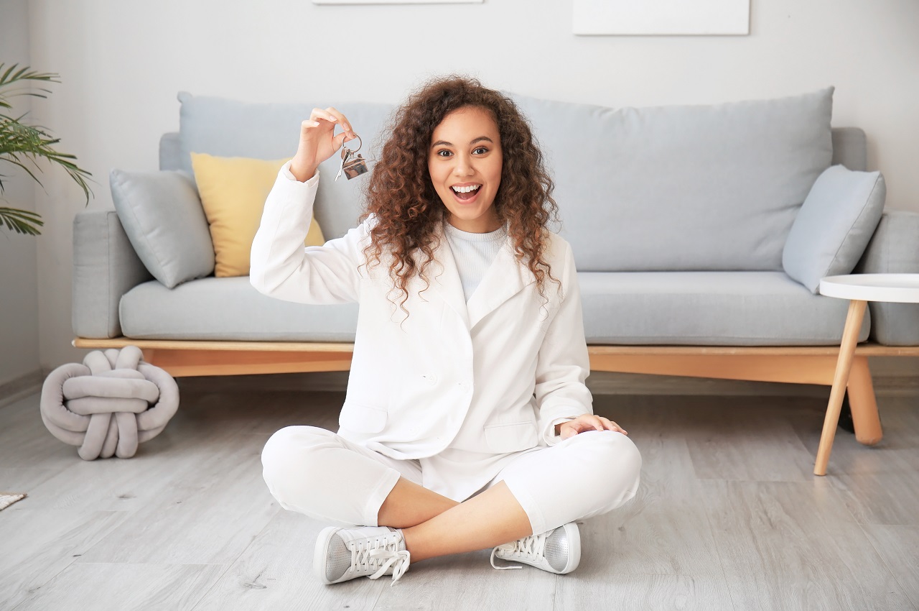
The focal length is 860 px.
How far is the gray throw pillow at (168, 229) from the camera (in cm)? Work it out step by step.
Opposite edges: (133, 171), (171, 288)
True size ≈ 31.9 cm
Size in the image = √((171 - 133)² + (288 - 171)²) = 123 px
Distance from the camera = focal length · true size / size in the image = 860 · 31.9 / 123 = 223.0 cm
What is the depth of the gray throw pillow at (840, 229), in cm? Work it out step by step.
Opposite edges: (873, 171), (812, 293)
True size ≈ 33.8 cm
Size in the image = √((873 - 812)² + (293 - 171)²) = 136 px
Distance from the camera = focal length · true size / size in the image = 860 · 33.8 / 136 = 213.7 cm
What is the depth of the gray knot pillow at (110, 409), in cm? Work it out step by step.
Opposite edges: (40, 402), (179, 402)
True size ≈ 33.2 cm
Size in the image = 179 - 40 = 139 px
Distance from the camera = focal length · true size / size in the image = 860 · 33.2 / 139 = 205.4 cm
